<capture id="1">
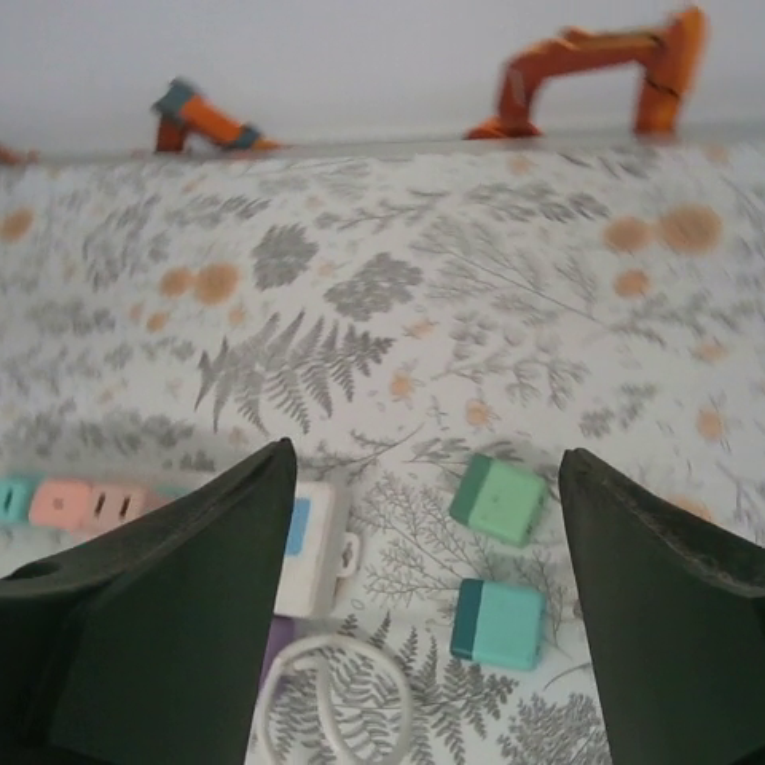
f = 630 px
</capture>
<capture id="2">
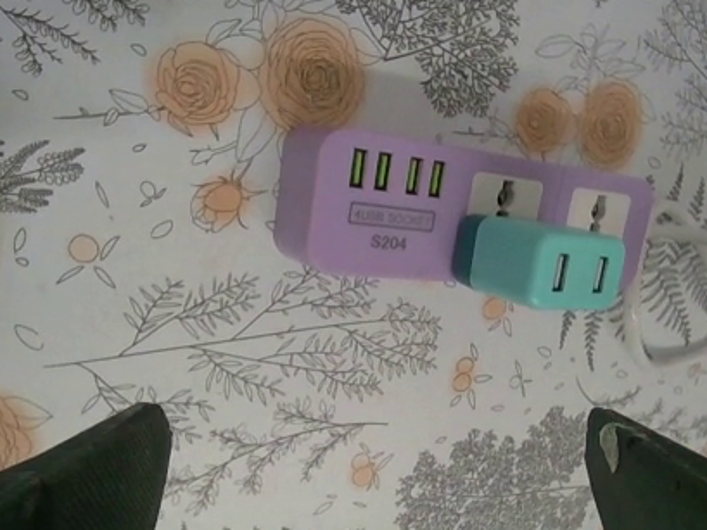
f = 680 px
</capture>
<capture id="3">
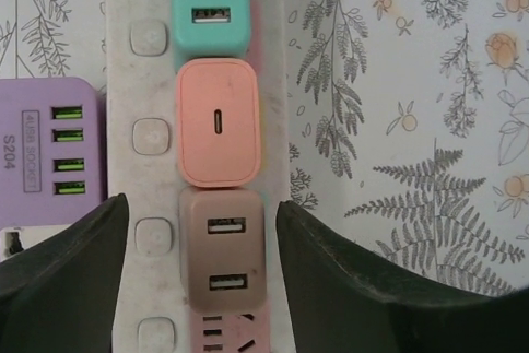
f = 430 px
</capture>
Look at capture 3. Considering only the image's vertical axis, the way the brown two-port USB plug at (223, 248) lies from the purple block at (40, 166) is down.
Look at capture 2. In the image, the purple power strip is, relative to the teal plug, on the left.
